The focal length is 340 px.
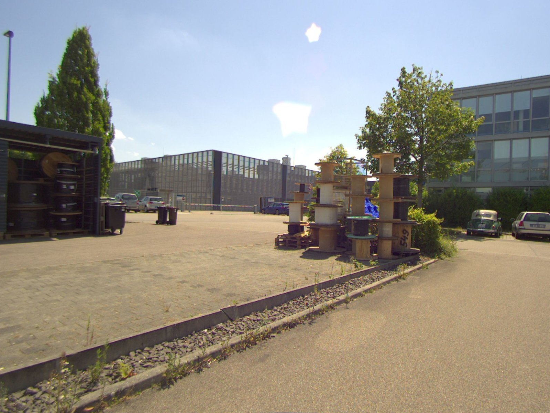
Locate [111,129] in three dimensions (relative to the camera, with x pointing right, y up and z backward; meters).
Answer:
(-8.57, 3.91, -18.24)

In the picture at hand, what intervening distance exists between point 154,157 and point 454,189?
52.1 meters

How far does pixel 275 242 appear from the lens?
1121 centimetres

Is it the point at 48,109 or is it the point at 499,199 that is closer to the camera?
the point at 48,109

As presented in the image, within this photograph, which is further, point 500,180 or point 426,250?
point 500,180

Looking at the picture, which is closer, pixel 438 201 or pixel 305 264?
pixel 305 264

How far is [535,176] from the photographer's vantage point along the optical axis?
82.0ft

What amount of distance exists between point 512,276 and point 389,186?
3567 mm

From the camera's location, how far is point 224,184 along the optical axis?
54562mm

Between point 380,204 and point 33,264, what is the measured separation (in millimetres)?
8114

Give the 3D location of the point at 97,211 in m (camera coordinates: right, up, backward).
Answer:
(-6.66, -0.18, -13.04)

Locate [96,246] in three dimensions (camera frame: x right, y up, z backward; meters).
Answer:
(-4.86, -1.05, -9.45)

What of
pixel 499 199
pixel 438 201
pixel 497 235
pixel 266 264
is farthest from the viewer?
pixel 438 201

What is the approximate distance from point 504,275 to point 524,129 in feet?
78.9

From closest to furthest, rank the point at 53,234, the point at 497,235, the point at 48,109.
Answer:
1. the point at 53,234
2. the point at 48,109
3. the point at 497,235

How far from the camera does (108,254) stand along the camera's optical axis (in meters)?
8.12

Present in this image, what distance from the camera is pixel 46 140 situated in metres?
11.8

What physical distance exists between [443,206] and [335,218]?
17396mm

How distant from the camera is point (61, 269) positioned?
6.36m

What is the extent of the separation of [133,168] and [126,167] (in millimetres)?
3093

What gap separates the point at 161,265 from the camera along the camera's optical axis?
23.3ft

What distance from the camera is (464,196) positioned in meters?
24.0

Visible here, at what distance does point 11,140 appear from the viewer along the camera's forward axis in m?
13.4
